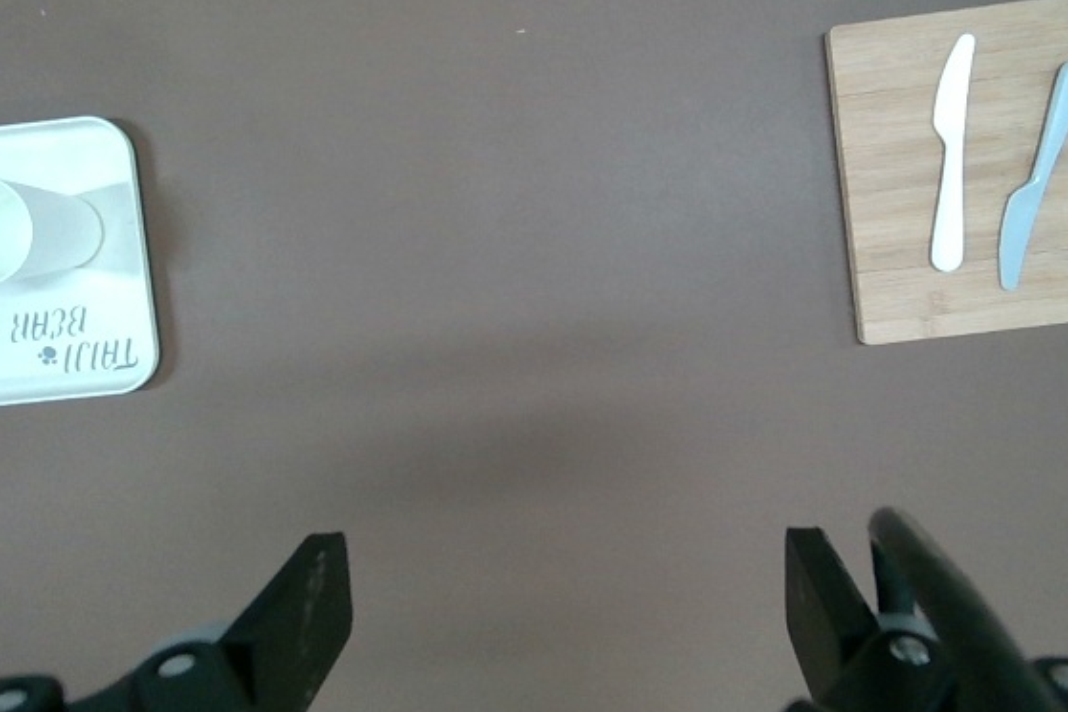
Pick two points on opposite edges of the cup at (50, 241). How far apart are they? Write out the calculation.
Actual size: about 5.9 cm
Endpoints: (50, 192), (50, 272)
Size in the image = 272 - 192 = 80 px
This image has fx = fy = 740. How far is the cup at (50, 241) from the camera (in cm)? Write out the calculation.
Depth = focal length * actual size / size in the image = 740 * 5.9 / 80 = 54.6 cm
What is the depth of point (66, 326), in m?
0.59
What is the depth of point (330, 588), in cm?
13.9
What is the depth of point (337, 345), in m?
0.58
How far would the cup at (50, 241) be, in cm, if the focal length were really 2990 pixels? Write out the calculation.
Depth = focal length * actual size / size in the image = 2990 * 5.9 / 80 = 220.5 cm
